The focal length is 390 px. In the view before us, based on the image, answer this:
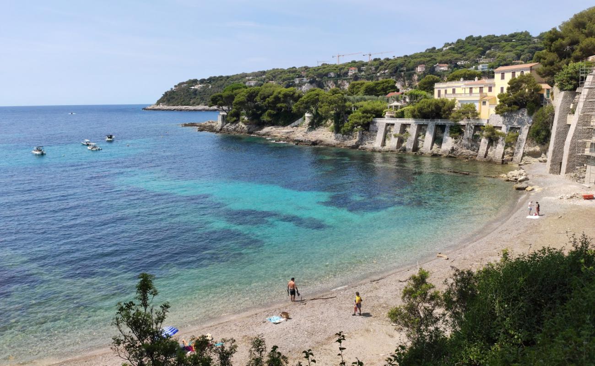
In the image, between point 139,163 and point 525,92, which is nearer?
point 525,92

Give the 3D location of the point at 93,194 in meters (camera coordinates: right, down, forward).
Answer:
(-23.61, 1.35, 45.03)

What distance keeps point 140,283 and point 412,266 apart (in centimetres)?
2019

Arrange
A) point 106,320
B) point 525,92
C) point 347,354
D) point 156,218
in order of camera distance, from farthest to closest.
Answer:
point 525,92
point 156,218
point 106,320
point 347,354

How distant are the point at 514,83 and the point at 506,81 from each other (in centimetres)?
631

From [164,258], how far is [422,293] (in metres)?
19.2

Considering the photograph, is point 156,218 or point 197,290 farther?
point 156,218

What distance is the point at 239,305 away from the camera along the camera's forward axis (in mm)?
21641

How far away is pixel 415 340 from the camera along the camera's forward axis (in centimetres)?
1337

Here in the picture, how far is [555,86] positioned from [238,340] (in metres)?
50.0

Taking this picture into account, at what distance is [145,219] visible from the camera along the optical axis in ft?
118

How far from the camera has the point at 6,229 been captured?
110ft

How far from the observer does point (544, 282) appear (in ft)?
43.0

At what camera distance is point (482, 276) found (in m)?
15.0

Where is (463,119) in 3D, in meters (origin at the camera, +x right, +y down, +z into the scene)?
(26.65, -10.15, 62.28)

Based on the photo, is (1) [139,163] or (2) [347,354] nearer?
(2) [347,354]

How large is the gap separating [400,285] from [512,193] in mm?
25089

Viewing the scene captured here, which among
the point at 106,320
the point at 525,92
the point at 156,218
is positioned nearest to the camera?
the point at 106,320

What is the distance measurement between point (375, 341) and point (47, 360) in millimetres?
14663

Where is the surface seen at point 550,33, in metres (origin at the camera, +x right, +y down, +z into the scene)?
(34.73, -20.55, 53.31)

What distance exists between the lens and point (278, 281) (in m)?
24.2

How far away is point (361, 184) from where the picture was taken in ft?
157

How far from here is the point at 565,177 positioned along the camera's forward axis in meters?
43.8
